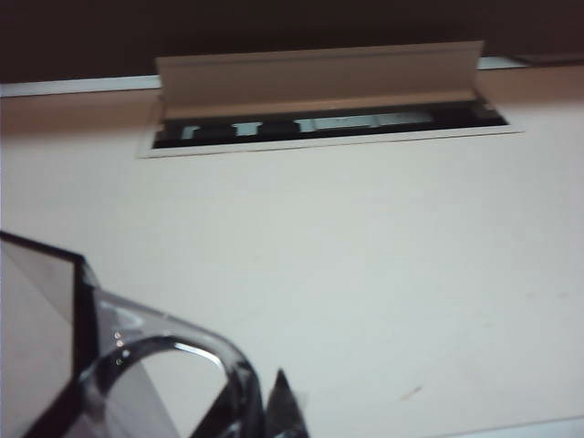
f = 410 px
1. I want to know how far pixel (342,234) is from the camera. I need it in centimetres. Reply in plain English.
32.3 centimetres, roughly.
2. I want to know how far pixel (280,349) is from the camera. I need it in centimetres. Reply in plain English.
25.1 centimetres, roughly.
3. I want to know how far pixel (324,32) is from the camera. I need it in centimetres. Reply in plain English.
47.6 centimetres, roughly.
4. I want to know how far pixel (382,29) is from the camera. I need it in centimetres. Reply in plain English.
48.0 centimetres, roughly.
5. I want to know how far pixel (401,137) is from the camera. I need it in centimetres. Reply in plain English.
42.7 centimetres, roughly.
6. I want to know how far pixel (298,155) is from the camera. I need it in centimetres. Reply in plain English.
40.5 centimetres, roughly.
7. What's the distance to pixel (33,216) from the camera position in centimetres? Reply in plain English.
Close to 34.2 centimetres.
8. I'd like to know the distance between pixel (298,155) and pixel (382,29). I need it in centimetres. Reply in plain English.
The distance is about 19.9 centimetres.
